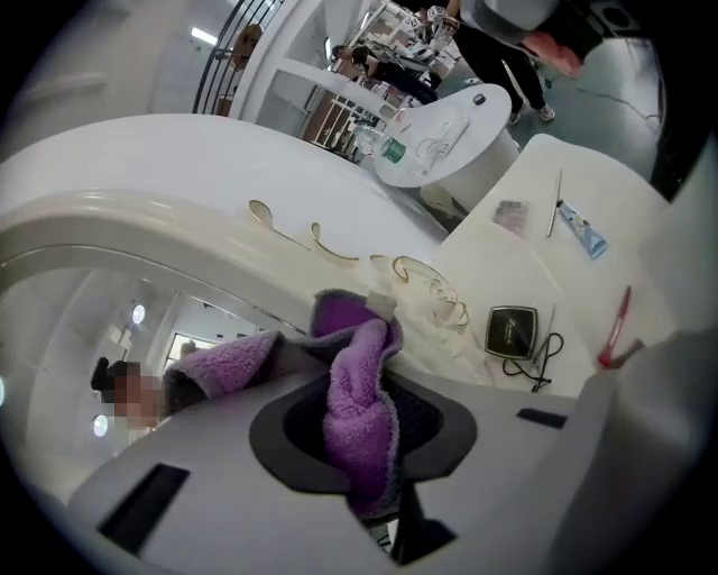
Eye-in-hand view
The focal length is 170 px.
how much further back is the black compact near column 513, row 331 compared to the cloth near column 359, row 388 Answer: approx. 9.3 centimetres
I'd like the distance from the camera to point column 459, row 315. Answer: approx. 19.6 centimetres
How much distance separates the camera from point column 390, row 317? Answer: approx. 10.5 centimetres
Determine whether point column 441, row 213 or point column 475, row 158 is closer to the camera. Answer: point column 475, row 158
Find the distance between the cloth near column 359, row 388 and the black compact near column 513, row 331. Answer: approx. 21.6 centimetres
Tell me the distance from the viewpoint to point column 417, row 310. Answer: approx. 17.2 centimetres
